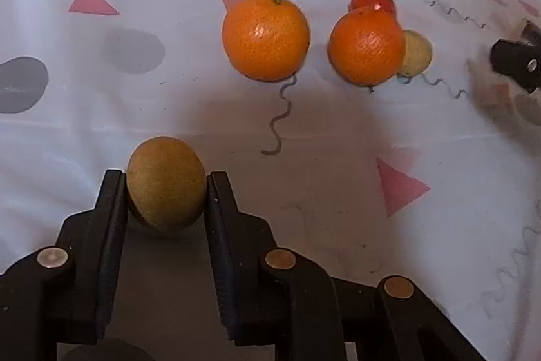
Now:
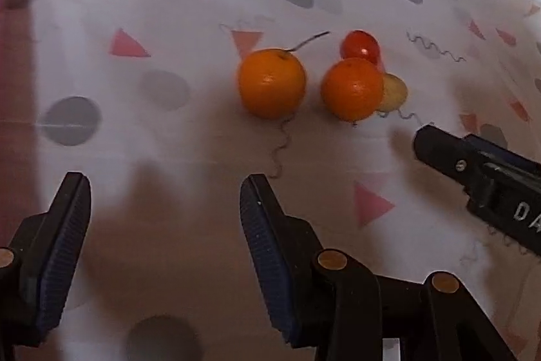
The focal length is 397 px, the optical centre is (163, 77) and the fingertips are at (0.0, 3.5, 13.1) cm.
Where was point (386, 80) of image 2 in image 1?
[407, 36]
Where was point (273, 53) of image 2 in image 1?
[266, 0]
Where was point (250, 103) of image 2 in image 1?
[240, 62]
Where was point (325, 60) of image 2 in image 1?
[332, 20]
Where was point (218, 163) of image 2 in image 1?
[196, 134]
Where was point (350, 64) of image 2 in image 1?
[363, 14]
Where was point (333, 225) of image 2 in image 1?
[350, 215]
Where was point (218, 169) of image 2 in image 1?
[196, 142]
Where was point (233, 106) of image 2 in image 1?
[218, 67]
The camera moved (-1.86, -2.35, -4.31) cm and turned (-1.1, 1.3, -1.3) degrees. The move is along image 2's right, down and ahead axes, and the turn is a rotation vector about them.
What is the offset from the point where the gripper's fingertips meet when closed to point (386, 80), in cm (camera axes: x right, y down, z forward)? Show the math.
Same point in image 1: (407, 36)
Lens distortion: too large to triangulate
Estimated depth ≈ 22.1 cm
Right of the camera ≈ 14.0 cm
Down from the camera ≈ 0.2 cm
Offset = (right, down, depth) − fingertips = (14.0, 0.2, 22.1) − (0.0, 3.5, 13.1) = (14.0, -3.3, 9.0) cm
Would the fingertips close on that exact spot? no
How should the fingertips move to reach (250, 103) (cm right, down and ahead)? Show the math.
Same point in image 1: (240, 62)
Lens distortion: small
Without the rotation = (240, 62) rotated by (1.1, -1.3, 1.3) degrees = (231, 56)
Disparity in y = 56 − 103 = -47 px
Pixels from centre = 56 − 77 = -21 px
Depth = (focal length × move down − pixels from centre × move ahead) ÷ disparity = (397 × (-2.35) − (-21) × (-4.31)) ÷ (-47) = (-932.95 − 90.51) ÷ (-47) = -1023.46 ÷ (-47) = 21.8 cm
Right of the camera ≈ 4.9 cm
Down from the camera ≈ 1.5 cm
Offset = (right, down, depth) − fingertips = (4.9, 1.5, 21.8) − (0.0, 3.5, 13.1) = (4.9, -2.0, 8.7) cm
Would the fingertips close on that exact spot? no
